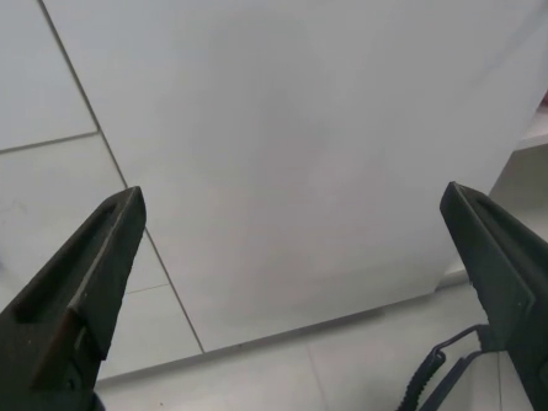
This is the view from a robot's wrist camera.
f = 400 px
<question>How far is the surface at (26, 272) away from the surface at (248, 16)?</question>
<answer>30.6 centimetres.</answer>
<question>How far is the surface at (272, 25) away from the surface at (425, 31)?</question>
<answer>11.7 centimetres.</answer>
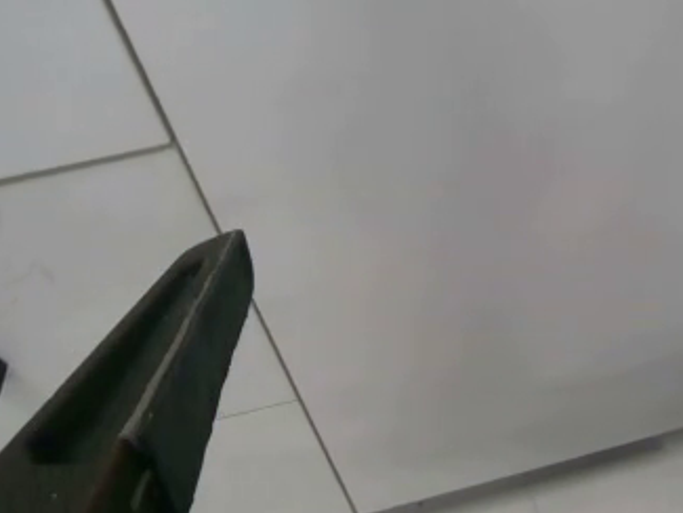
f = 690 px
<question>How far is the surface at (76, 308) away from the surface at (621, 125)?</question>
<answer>28.7 centimetres.</answer>
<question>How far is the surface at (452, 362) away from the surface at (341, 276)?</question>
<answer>12.7 centimetres.</answer>
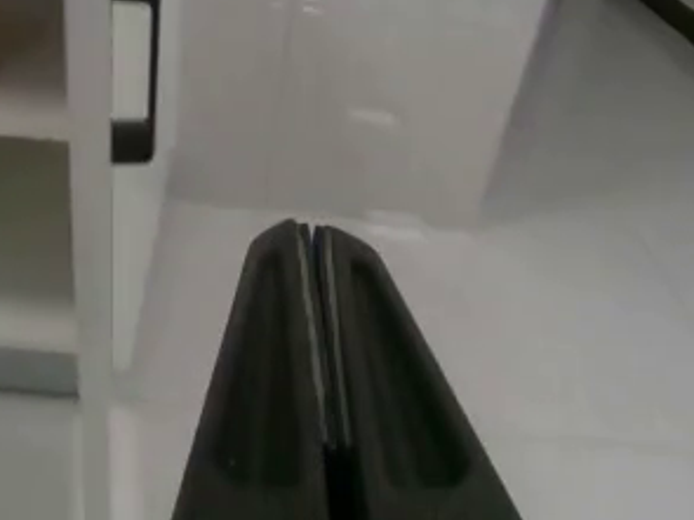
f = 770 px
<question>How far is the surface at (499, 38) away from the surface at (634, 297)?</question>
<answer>49.8 centimetres.</answer>
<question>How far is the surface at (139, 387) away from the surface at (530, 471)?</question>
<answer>52.6 centimetres.</answer>
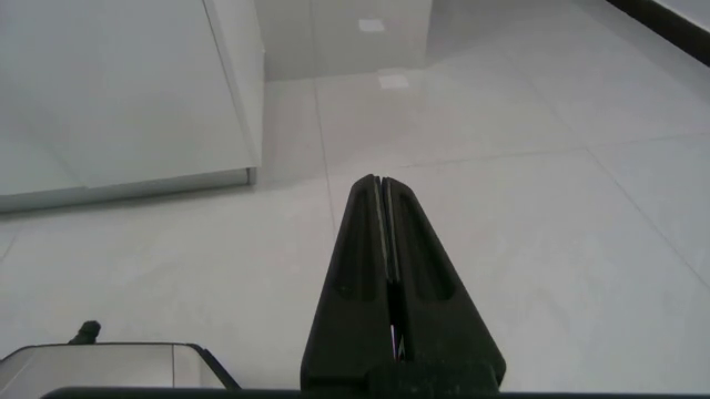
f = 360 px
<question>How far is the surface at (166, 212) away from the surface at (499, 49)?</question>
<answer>130.9 centimetres.</answer>
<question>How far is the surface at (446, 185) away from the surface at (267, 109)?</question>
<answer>62.6 centimetres.</answer>
